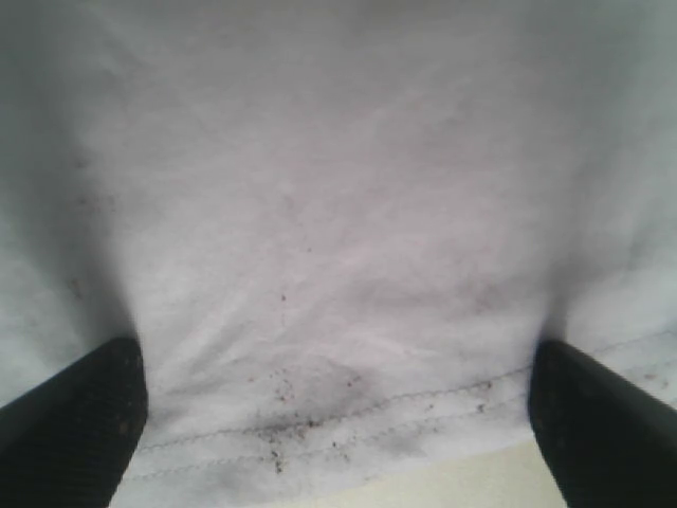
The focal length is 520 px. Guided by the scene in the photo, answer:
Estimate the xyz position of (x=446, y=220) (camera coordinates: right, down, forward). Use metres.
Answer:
(0.023, -0.003, 0.109)

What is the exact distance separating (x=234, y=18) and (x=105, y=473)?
90 millimetres

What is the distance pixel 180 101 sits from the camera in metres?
0.100

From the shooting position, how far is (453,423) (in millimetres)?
122

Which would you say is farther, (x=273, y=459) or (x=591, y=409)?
(x=273, y=459)

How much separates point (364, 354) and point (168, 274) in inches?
1.81

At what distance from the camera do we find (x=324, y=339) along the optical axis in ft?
0.379

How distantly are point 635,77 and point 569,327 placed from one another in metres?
0.053

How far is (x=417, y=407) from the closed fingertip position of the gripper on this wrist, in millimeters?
21

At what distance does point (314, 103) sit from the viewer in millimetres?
101

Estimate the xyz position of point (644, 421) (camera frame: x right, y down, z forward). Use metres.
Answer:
(0.049, 0.030, 0.083)

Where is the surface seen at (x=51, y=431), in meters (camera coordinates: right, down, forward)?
(-0.045, 0.031, 0.083)

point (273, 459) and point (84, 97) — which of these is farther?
point (273, 459)

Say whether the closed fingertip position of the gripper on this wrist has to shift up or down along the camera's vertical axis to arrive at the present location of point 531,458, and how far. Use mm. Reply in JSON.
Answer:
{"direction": "down", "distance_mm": 22}

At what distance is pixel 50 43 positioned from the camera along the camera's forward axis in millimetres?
97

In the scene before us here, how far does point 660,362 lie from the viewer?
0.392 ft

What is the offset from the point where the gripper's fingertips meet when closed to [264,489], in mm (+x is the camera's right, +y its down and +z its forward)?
(-16, 28, 2)

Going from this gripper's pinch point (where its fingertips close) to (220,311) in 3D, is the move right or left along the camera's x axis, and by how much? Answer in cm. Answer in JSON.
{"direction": "left", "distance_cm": 2.5}

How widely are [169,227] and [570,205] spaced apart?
3.26 inches

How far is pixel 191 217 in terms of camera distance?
0.107 m

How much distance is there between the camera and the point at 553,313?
11.6 cm

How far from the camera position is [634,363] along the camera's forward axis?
11.9 centimetres

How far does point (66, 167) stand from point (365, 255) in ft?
0.204

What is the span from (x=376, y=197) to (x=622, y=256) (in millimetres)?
54

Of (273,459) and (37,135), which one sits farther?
(273,459)
